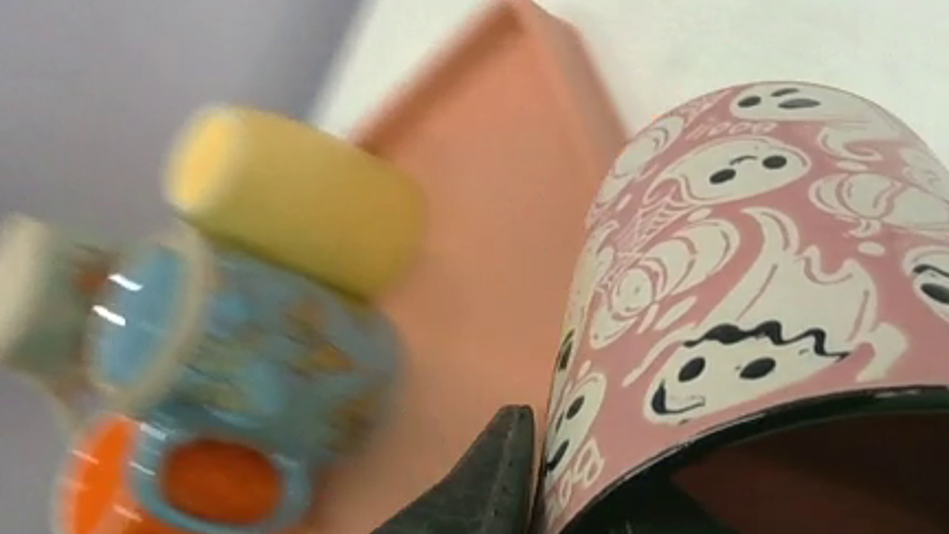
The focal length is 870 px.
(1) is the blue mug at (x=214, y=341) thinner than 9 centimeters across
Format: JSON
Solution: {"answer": false}
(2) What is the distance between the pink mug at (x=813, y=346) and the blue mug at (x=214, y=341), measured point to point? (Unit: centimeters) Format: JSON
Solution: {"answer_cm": 31.6}
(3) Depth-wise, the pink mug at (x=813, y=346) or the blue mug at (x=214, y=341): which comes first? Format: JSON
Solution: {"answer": "pink mug"}
